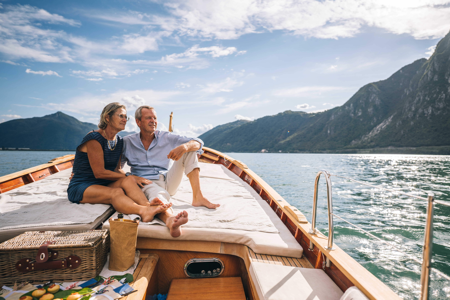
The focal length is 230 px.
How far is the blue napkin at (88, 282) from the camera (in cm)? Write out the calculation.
Opposite edges: (78, 286), (94, 278)
Real size ~ 10.2 cm
Size in the image = sqrt((94 - 78)**2 + (286 - 278)**2) = 18 px
Depth = focal length * real size / size in the image = 230 * 10.2 / 18 = 130.3 cm
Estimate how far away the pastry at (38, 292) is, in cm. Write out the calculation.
Opposite edges: (32, 295), (45, 289)
Real size ~ 7.7 cm
Size in the image = sqrt((45 - 32)**2 + (295 - 289)**2) = 14 px
Depth = focal length * real size / size in the image = 230 * 7.7 / 14 = 126.5 cm
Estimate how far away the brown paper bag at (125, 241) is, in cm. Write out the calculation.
Opposite edges: (123, 219), (123, 270)
Real size ~ 32.9 cm
Size in the image = 270 - 219 = 51 px
Depth = focal length * real size / size in the image = 230 * 32.9 / 51 = 148.4 cm
